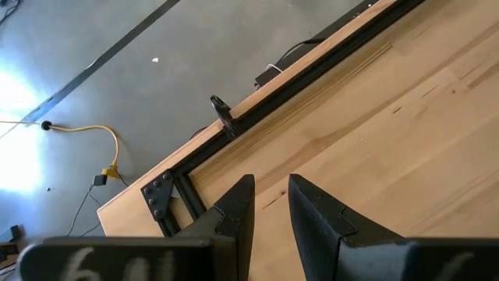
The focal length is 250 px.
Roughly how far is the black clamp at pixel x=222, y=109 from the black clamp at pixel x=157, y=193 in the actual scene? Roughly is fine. about 17 cm
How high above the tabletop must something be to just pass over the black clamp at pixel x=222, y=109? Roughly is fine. about 4 cm
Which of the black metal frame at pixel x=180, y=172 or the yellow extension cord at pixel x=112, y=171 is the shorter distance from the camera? the black metal frame
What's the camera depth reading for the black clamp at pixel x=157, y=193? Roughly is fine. about 41 cm
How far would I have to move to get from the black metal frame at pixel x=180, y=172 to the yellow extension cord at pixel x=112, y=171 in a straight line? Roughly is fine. about 125 cm
